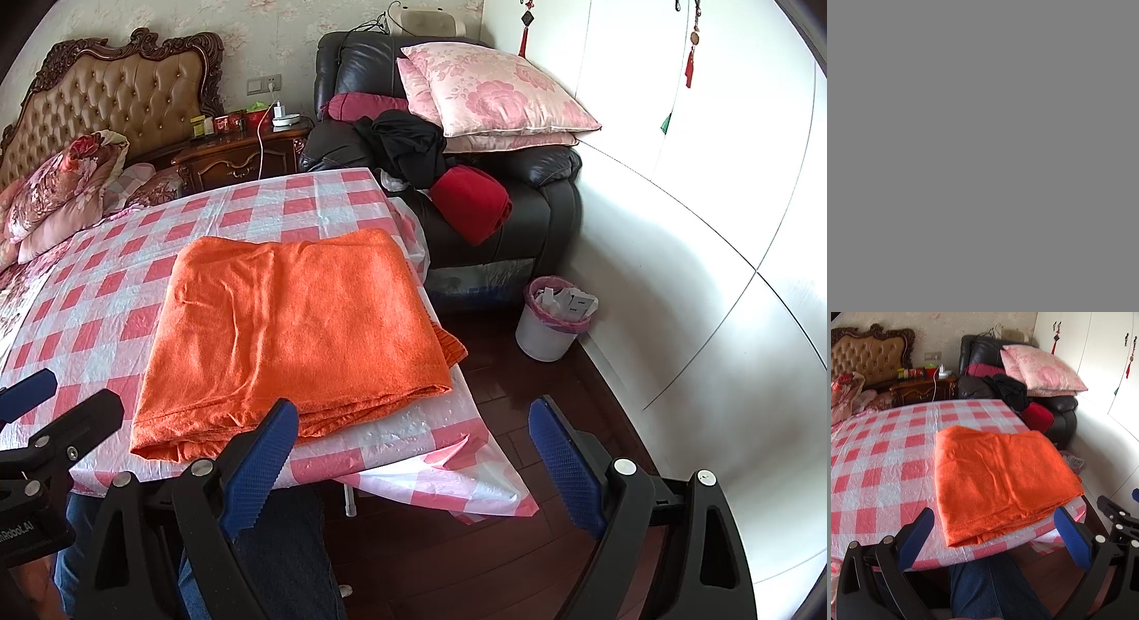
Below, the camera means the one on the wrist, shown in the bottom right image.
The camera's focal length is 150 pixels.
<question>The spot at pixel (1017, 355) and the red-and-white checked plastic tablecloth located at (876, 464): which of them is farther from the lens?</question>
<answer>the spot at pixel (1017, 355)</answer>
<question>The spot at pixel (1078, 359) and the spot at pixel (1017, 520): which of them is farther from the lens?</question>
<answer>the spot at pixel (1078, 359)</answer>
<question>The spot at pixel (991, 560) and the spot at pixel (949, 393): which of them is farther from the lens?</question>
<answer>the spot at pixel (949, 393)</answer>
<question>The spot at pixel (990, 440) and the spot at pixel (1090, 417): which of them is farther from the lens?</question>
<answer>the spot at pixel (1090, 417)</answer>
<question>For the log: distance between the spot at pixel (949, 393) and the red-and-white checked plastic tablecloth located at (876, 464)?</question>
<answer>101.2 centimetres</answer>
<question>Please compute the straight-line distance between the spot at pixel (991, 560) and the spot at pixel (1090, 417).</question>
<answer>114.8 centimetres</answer>
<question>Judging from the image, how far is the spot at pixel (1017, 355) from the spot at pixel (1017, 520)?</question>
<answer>110.8 centimetres</answer>
